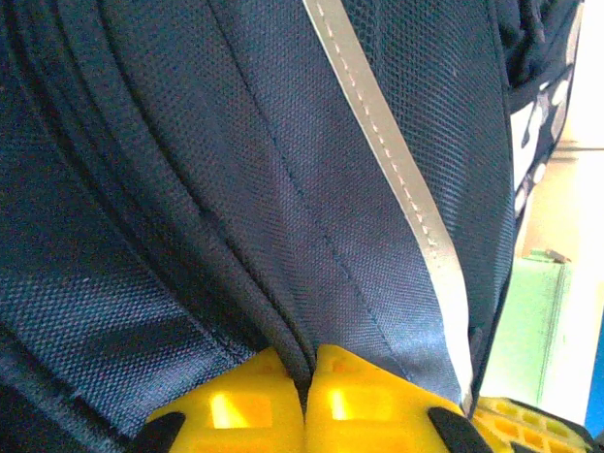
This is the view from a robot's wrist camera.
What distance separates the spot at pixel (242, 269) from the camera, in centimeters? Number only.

8.1

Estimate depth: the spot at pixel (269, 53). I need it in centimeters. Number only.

8.4

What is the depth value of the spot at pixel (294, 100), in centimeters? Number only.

9.0

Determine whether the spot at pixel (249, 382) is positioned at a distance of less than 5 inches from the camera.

yep

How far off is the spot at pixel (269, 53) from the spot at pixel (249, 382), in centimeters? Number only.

6.9

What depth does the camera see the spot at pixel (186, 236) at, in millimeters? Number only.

75

